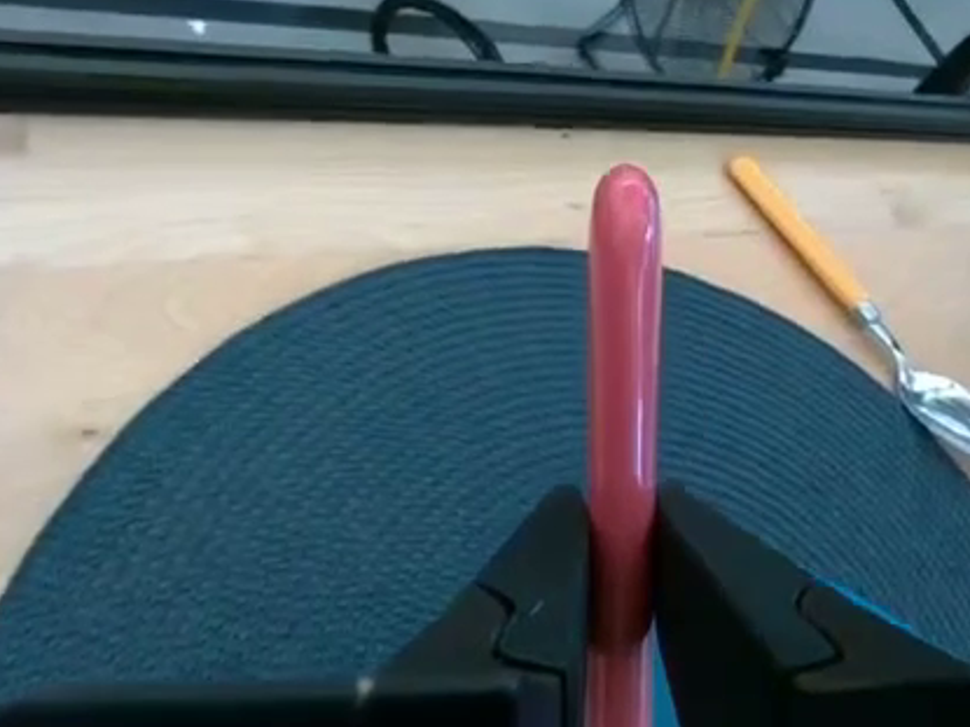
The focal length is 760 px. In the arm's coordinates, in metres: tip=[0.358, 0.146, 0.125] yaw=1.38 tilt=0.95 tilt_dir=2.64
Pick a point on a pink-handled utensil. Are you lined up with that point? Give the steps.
Pink-handled utensil: pixel (627, 349)
Going straight down, the gripper lands at: (611, 511)
Offset right in the picture ≈ -0.010 m, after correcting for the viewing angle (in raw pixels, the point is right of the landing spot)
Offset up in the picture ≈ 0.010 m
Picture right, in the arm's axes = (cos(yaw), sin(yaw)) = (cos(1.38), sin(1.38)) = (0.190, 0.982)
Picture up, in the arm's axes = (-sin(yaw), cos(yaw)) = (-0.982, 0.190)
Move = offset right × picture right + offset up × picture up = -0.010 × (0.190, 0.982) + 0.010 × (-0.982, 0.190) = (-0.012, -0.008) m
Target = tip + move = (0.358, 0.146) + (-0.012, -0.008) = (0.346, 0.138) m
Distance to move = √((-0.012)² + (-0.008)²) = 0.014 m
Lined up (within 0.02 m)? 0.014 < 0.02, so yes
